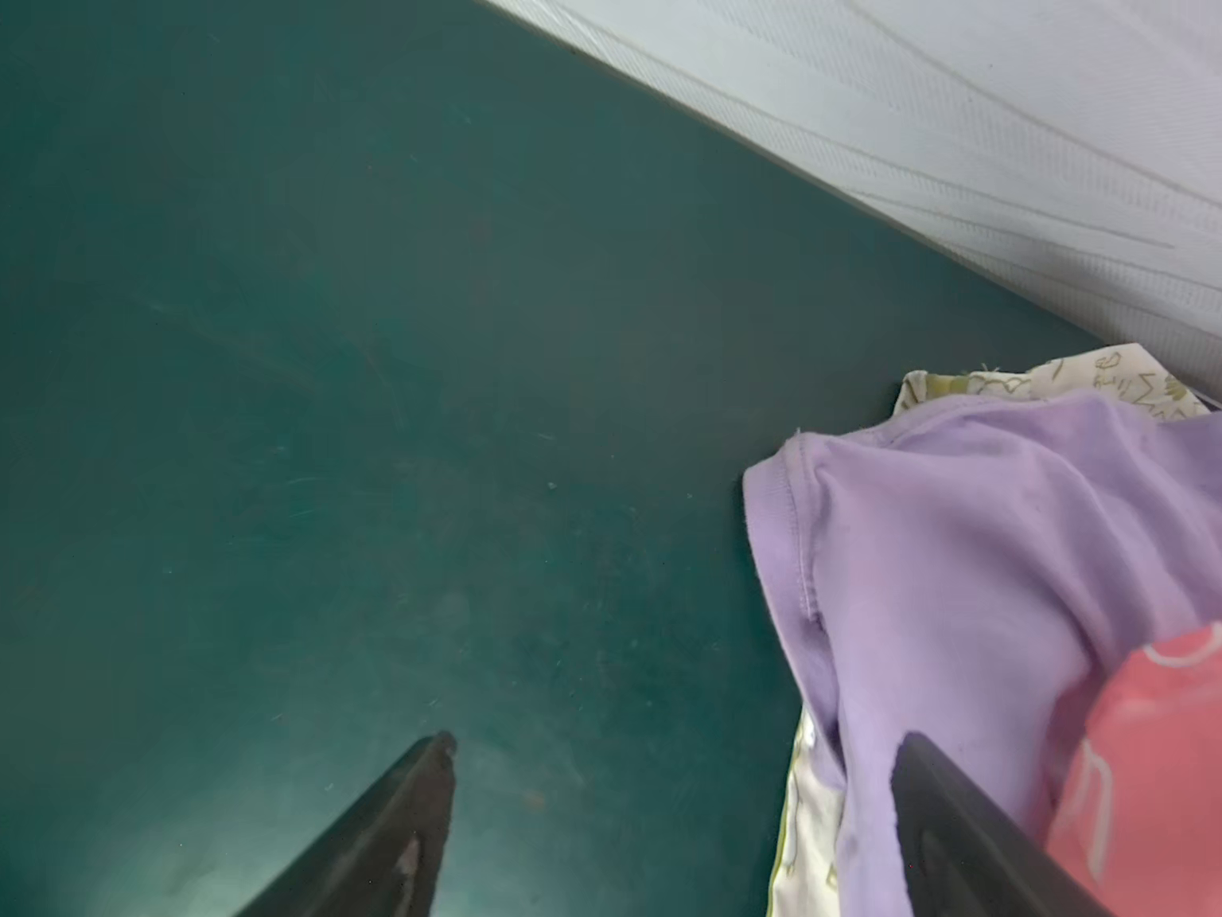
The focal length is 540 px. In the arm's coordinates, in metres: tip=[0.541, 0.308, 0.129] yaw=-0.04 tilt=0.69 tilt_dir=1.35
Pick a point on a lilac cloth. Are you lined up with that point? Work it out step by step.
Lilac cloth: pixel (988, 542)
Going straight down, the gripper lands at: (608, 676)
Offset right in the image ≈ 0.115 m
Offset up in the image ≈ 0.042 m
Image right, in the arm's axes = (cos(yaw), sin(yaw)) = (cos(-0.04), sin(-0.04)) = (0.999, -0.040)
Image up, in the arm's axes = (-sin(yaw), cos(yaw)) = (0.040, 0.999)
Move = offset right * image right + offset up * image up = 0.115 * (0.999, -0.040) + 0.042 * (0.040, 0.999) = (0.117, 0.037) m
New position = tip + move = (0.541, 0.308) + (0.117, 0.037) = (0.658, 0.345) m
Distance to move = sqrt(0.117^2 + 0.037^2) = 0.123 m
Lined up (within 0.02 m)? 0.123 >= 0.02, so no
